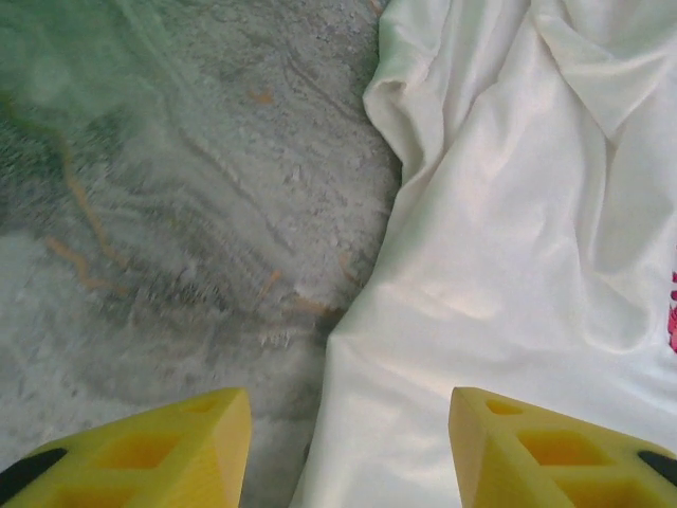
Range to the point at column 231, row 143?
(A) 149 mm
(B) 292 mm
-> A
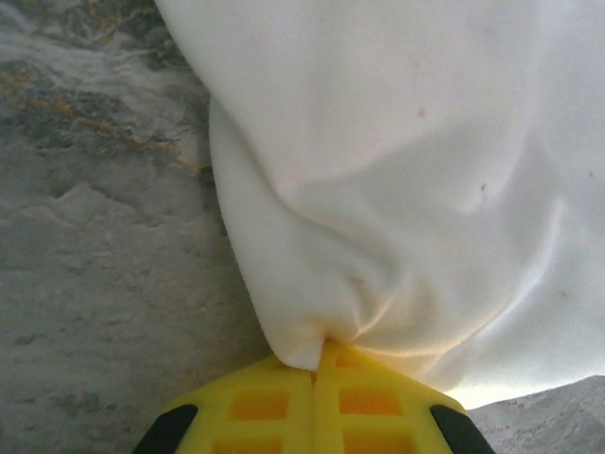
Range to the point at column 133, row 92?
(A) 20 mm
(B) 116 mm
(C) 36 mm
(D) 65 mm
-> D
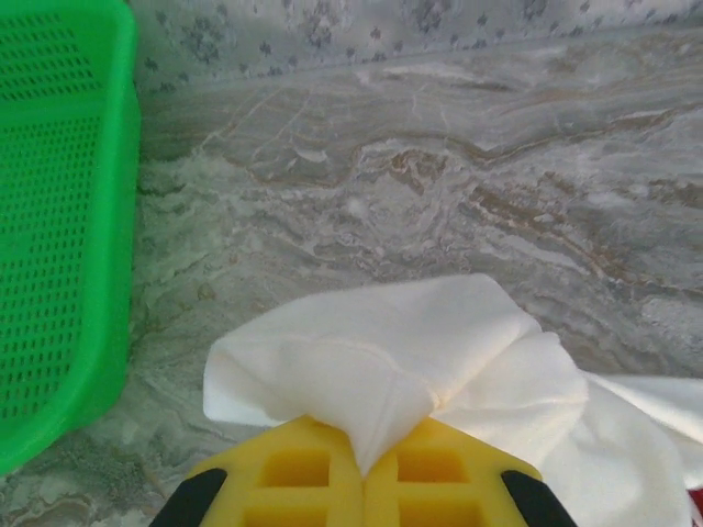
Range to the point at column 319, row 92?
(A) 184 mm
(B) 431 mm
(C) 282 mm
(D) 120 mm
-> B
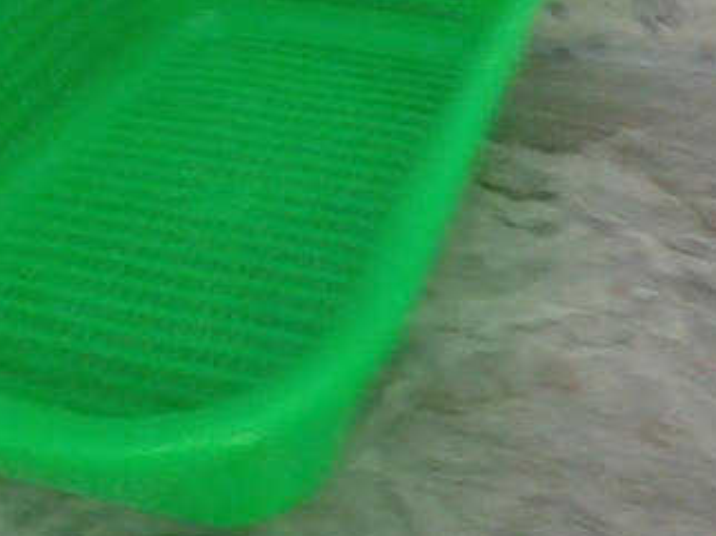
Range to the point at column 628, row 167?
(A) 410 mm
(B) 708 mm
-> A
